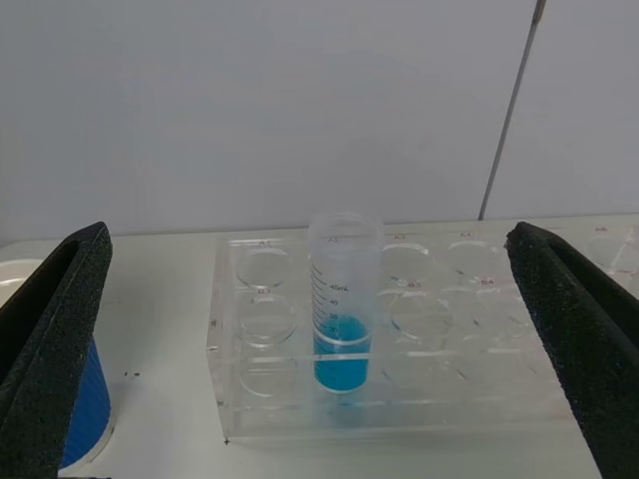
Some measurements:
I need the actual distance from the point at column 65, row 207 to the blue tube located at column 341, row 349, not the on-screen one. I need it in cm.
Close to 25.7 cm.
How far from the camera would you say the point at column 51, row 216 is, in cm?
Approximately 37.5 cm.
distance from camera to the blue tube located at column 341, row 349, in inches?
9.4 in, roughly.
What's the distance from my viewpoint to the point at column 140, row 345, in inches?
It's about 12.7 in away.
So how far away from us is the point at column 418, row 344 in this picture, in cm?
Depth: 28.0 cm.
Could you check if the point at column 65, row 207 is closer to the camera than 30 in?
yep
